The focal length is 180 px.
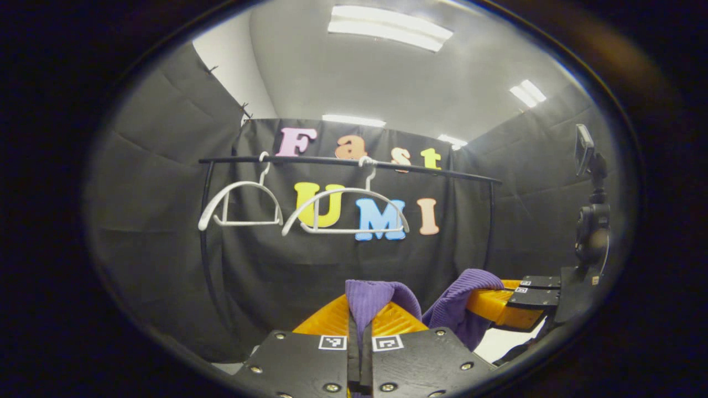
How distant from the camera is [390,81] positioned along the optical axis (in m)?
1.892

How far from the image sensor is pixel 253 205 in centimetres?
100.8

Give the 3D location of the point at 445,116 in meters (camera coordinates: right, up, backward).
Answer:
(1.539, 1.611, -2.375)

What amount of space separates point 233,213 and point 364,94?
254.4cm

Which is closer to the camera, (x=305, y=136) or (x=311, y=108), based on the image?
(x=305, y=136)

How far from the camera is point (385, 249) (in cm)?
105.9

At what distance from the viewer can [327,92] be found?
2.266 metres

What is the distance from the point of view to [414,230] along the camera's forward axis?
1101 millimetres

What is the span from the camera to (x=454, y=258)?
99.1 centimetres

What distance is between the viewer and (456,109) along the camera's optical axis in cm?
210.9

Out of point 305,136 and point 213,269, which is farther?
point 305,136

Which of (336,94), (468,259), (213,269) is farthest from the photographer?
(336,94)

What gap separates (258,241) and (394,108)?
9.296 ft

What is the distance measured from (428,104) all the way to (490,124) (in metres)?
1.230

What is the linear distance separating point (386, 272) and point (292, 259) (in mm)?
587

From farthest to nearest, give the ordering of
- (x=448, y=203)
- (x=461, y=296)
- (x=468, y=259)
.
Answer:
(x=448, y=203) > (x=468, y=259) > (x=461, y=296)

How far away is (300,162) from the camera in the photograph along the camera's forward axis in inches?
16.77

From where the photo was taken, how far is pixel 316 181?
1.129m

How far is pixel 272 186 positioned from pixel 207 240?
0.603 metres

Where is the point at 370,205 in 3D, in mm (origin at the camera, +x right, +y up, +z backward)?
(109, -32, -1155)

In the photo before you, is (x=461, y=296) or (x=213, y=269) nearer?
(x=461, y=296)

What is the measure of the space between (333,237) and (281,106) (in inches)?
116.17

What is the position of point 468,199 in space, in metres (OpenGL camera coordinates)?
(0.844, 0.015, -1.108)
